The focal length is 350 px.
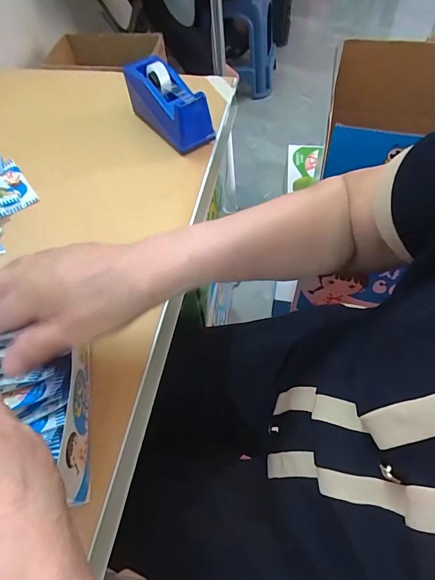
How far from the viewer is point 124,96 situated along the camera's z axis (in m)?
0.528

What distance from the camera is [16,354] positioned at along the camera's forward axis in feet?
0.751

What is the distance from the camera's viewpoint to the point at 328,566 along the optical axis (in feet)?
0.943

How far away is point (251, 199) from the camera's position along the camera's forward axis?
1.331m

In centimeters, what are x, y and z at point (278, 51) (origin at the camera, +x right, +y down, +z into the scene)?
(29.4, -114.0, 167.6)

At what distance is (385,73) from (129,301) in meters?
0.556

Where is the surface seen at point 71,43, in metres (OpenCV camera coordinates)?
(-0.563, -0.949, 1.348)

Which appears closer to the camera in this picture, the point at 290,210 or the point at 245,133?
the point at 290,210

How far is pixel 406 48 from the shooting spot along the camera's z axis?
0.498 metres

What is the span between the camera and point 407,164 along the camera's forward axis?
27.2 centimetres

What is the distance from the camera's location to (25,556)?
143 millimetres

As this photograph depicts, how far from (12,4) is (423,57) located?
1.472 metres

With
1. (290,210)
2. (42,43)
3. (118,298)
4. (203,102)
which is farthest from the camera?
(42,43)

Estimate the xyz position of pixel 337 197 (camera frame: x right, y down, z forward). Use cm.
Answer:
(11.2, -8.7, 32.8)

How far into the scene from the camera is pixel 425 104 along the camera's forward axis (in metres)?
0.557

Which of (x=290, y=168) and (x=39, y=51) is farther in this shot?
(x=39, y=51)

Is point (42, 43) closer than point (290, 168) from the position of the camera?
No

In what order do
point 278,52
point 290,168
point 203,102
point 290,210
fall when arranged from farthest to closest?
point 278,52 > point 290,168 > point 203,102 > point 290,210

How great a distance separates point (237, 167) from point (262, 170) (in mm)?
126

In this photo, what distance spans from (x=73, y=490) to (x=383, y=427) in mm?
220

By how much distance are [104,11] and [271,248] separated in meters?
1.677

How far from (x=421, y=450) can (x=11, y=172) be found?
0.567 meters

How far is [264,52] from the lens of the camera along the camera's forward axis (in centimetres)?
157.9
